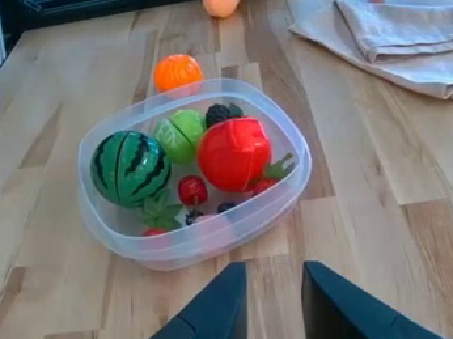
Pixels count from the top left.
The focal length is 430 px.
To move the striped dark-green melon at (134, 165) away from the middle of the image, do I slide it right or left?
a. right
b. left
Answer: b. left
If someone who confuses left with right were asked to point at the object on the right here, which would they point at, the striped dark-green melon at (134, 165) or the red apple at (235, 155)?
a. the red apple
b. the striped dark-green melon
Answer: b. the striped dark-green melon
